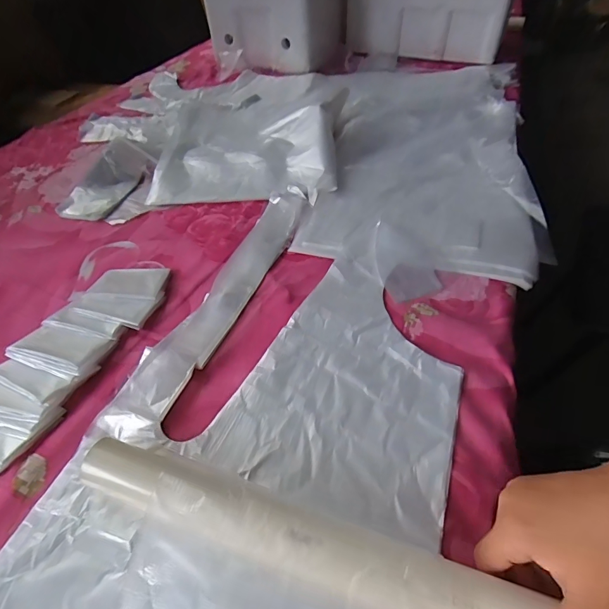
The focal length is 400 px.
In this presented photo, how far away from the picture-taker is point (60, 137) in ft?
2.52

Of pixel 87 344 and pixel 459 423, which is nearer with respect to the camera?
pixel 459 423

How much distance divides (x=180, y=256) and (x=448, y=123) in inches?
20.19

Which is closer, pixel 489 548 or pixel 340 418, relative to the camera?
pixel 489 548

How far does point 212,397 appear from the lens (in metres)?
0.39

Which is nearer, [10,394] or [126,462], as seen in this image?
[126,462]

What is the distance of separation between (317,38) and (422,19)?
30.8cm

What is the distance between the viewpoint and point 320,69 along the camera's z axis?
0.93 metres

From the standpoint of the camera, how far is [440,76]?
89.4 centimetres

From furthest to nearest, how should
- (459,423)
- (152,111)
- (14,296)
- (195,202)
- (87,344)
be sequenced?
(152,111), (195,202), (14,296), (87,344), (459,423)

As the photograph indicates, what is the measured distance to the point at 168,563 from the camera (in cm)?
26.1

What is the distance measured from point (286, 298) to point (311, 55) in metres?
0.70

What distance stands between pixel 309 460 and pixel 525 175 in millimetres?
508

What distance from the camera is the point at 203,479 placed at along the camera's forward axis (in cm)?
30.0

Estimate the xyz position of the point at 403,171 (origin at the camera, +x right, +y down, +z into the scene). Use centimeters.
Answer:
(15.9, -21.2, 63.9)

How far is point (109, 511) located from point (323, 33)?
950 millimetres

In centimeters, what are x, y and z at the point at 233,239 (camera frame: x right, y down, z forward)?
(-9.6, -8.9, 54.5)

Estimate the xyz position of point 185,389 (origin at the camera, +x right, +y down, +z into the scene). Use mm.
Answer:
(-117, 83, 391)

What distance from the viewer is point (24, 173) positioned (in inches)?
26.89

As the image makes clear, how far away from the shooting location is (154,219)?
58.5cm

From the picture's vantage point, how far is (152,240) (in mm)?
542

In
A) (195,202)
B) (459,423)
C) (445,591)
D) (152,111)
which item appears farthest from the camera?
(152,111)

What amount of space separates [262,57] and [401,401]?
0.89 meters
